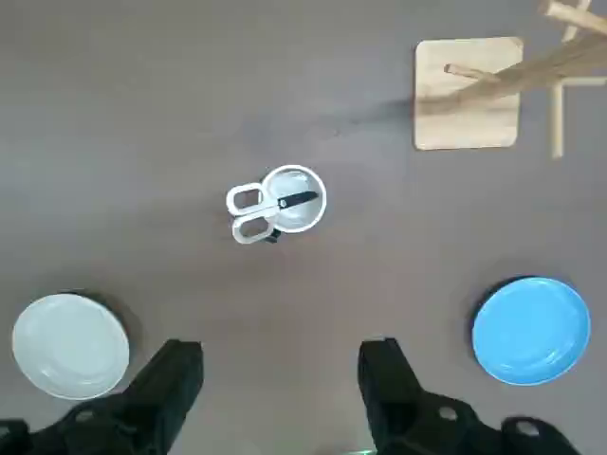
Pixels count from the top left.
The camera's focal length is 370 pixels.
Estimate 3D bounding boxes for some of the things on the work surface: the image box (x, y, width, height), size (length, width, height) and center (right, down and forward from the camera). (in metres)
white cup: [226, 165, 100, 80]; [0.145, 0.095, 0.086]; [-0.038, -0.040, 0.563] m

